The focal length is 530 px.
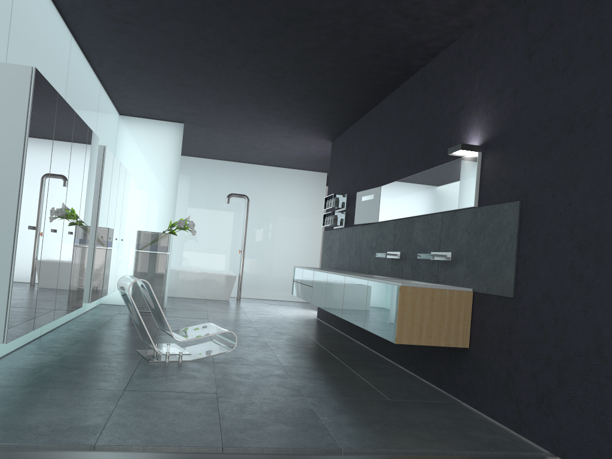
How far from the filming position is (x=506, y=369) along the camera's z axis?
4.38m

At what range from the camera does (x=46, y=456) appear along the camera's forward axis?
9.89 ft

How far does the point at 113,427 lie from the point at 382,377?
3.16 metres

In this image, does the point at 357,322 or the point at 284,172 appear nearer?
the point at 357,322

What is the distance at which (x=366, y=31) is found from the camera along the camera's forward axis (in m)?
5.86

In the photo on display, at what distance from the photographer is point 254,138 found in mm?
11737

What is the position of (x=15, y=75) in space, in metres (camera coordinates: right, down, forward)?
(-2.31, -1.32, 4.21)

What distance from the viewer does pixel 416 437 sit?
3.86m

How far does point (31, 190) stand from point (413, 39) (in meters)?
4.24

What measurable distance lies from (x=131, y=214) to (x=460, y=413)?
26.0 feet

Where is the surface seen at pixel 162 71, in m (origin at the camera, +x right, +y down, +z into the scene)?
(-2.10, -2.48, 7.76)

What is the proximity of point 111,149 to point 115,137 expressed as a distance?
44 cm

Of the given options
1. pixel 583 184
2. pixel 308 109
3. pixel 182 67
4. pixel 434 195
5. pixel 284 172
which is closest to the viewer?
pixel 583 184

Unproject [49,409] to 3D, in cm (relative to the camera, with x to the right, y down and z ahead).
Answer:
(-183, 120, 379)

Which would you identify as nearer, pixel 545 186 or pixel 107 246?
pixel 545 186

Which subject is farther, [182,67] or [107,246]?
[107,246]

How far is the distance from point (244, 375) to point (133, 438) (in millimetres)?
2090

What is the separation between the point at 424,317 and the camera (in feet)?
16.1

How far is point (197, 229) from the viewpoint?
1458cm

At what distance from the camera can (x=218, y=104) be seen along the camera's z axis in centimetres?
927

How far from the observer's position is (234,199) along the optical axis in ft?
48.5

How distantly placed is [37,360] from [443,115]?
5029 mm

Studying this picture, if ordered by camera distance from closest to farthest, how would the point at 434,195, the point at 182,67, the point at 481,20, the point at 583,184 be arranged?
the point at 583,184 → the point at 481,20 → the point at 434,195 → the point at 182,67
